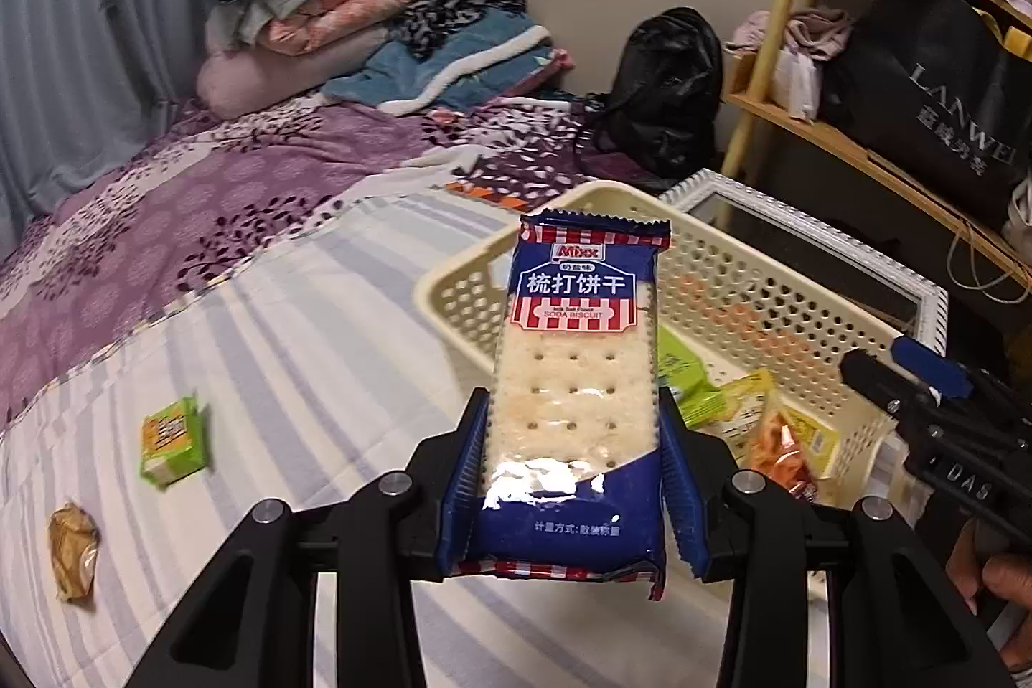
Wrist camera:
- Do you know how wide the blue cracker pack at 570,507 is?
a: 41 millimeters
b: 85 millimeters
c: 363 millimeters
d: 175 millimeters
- a
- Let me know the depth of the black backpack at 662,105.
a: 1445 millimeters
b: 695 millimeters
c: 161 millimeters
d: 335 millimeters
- b
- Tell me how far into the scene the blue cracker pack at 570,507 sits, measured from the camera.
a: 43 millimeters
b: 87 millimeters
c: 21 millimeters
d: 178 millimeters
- b
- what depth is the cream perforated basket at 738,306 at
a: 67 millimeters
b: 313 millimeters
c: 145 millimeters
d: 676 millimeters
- b
